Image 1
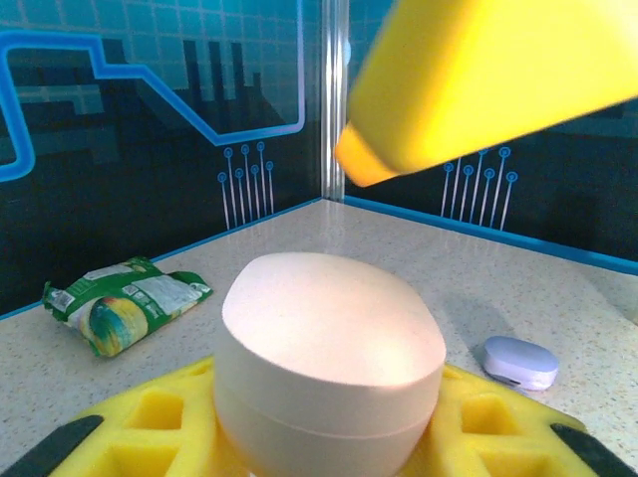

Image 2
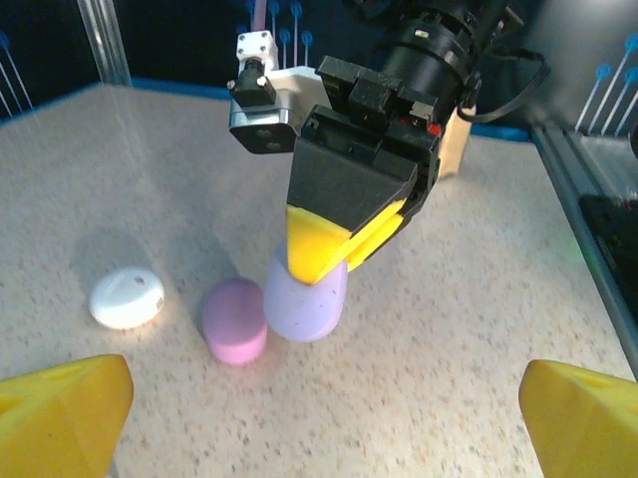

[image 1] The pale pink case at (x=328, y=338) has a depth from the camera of 57 mm.
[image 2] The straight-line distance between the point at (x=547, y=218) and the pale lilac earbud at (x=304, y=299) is 316 mm.
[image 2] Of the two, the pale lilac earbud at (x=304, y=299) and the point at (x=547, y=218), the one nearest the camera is the pale lilac earbud at (x=304, y=299).
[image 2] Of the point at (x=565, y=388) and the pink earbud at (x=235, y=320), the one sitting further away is the pink earbud at (x=235, y=320).
